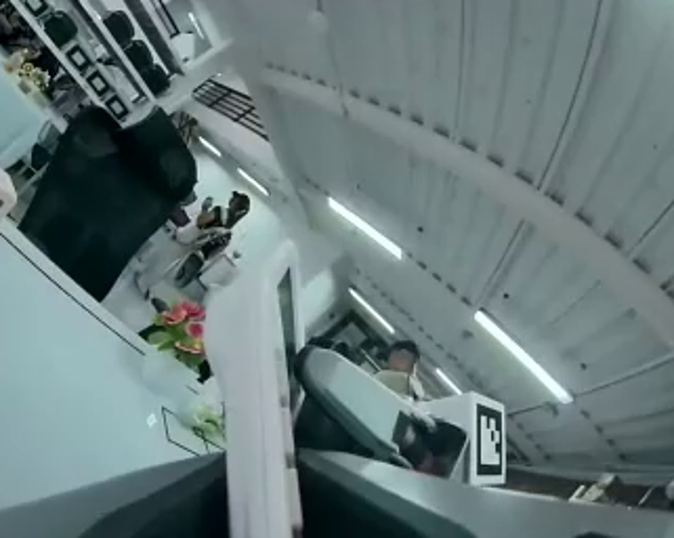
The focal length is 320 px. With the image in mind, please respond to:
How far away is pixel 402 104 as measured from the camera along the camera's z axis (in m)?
2.566

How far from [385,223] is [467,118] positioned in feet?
7.087

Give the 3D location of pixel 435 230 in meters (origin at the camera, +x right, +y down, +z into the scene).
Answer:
(1.072, -0.426, 3.489)

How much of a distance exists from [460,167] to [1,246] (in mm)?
2636

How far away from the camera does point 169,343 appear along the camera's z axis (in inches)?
15.28

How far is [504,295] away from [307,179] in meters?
3.210

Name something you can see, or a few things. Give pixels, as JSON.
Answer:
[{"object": "calculator", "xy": [269, 467]}]

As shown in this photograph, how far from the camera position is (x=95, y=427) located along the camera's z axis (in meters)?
0.241

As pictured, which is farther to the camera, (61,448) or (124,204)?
(124,204)

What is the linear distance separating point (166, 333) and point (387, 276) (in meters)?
4.839

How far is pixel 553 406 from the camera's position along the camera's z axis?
11.358ft

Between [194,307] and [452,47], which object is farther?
[452,47]

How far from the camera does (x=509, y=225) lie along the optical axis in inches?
101.59

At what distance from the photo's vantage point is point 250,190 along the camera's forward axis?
16.034ft

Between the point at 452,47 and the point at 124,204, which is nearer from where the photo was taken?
the point at 124,204

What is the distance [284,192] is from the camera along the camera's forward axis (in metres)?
4.771

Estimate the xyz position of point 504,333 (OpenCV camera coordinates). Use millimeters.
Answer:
(1665, 591, 3009)

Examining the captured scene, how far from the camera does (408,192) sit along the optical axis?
11.201 feet
